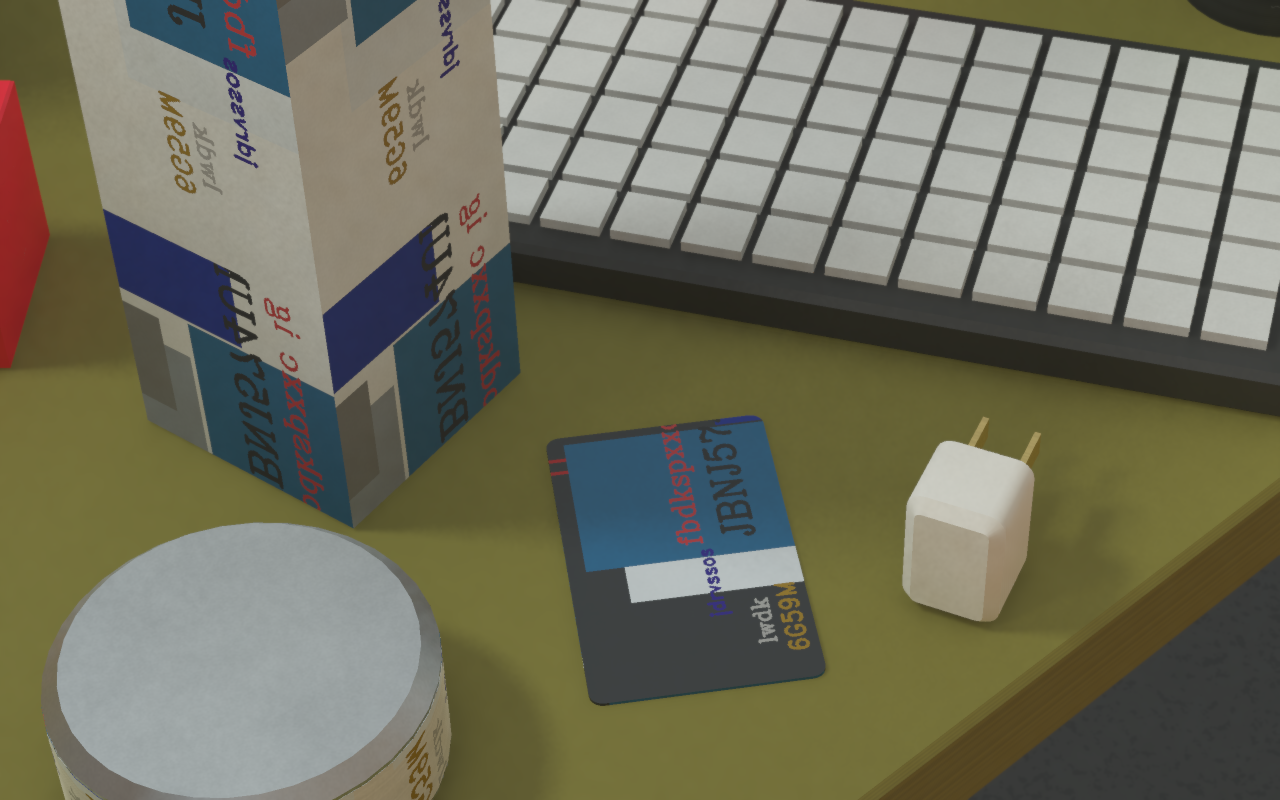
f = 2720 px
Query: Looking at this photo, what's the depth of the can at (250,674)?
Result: 57.2 cm
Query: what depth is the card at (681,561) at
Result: 63.9 cm
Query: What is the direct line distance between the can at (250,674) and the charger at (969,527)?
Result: 16.0 cm
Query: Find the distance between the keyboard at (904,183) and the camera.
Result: 71.3 cm
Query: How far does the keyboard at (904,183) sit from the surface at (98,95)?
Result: 21.9 cm
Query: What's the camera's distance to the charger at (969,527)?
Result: 60.1 cm
